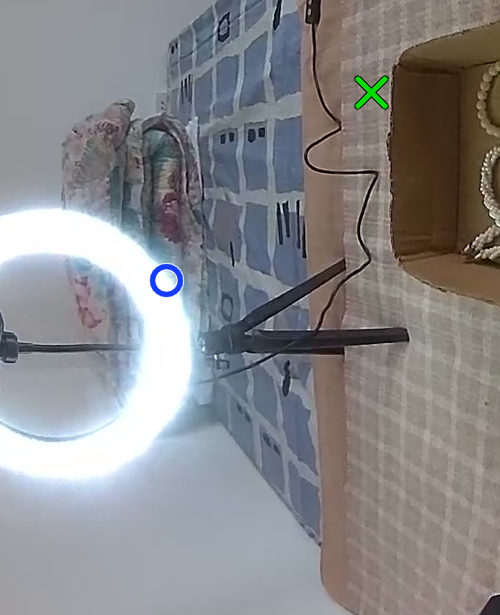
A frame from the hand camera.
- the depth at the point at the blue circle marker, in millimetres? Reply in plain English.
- The depth is 516 millimetres.
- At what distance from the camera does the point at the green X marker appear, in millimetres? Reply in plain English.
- Roughly 528 millimetres.
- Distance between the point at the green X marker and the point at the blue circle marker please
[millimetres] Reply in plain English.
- It's about 281 millimetres.
